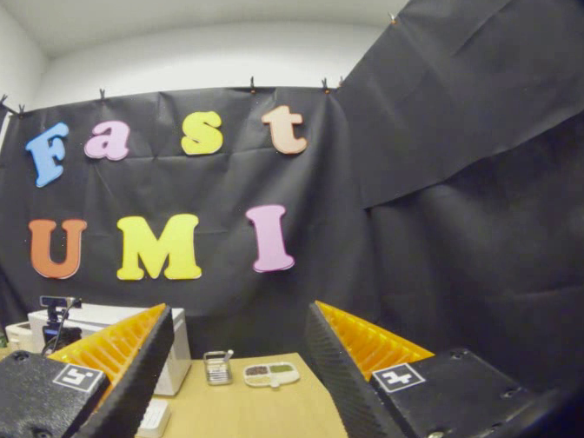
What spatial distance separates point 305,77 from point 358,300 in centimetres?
126.4

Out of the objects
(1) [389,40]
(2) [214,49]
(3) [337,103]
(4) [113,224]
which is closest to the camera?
(1) [389,40]

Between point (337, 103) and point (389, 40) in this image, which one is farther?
point (337, 103)

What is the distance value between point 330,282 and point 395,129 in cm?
69.9

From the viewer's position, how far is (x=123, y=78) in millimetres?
1458

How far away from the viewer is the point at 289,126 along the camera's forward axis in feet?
3.980

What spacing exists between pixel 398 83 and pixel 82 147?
1.380 metres

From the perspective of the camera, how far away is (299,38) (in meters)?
1.767

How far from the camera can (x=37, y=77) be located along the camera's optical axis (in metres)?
1.305

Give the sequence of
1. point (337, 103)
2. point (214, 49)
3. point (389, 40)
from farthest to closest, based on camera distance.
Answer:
1. point (214, 49)
2. point (337, 103)
3. point (389, 40)

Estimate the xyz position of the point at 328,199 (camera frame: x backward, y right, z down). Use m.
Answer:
(-1.162, 0.154, -0.091)

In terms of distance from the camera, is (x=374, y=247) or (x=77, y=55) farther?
(x=77, y=55)

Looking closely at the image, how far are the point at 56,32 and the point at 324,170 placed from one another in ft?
8.754

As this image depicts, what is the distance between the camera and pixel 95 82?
4.638 ft

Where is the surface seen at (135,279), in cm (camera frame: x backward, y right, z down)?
(-95.1, -60.7, 28.9)

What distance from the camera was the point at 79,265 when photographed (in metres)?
0.868

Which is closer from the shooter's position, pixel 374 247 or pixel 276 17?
pixel 374 247

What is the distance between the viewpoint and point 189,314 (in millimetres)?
975

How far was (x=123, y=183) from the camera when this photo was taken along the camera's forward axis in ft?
3.358

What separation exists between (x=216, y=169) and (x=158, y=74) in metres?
1.131

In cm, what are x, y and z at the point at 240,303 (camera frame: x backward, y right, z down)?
(-102.2, -18.7, 37.7)

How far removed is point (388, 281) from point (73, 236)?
1284 millimetres

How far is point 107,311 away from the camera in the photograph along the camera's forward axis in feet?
2.431
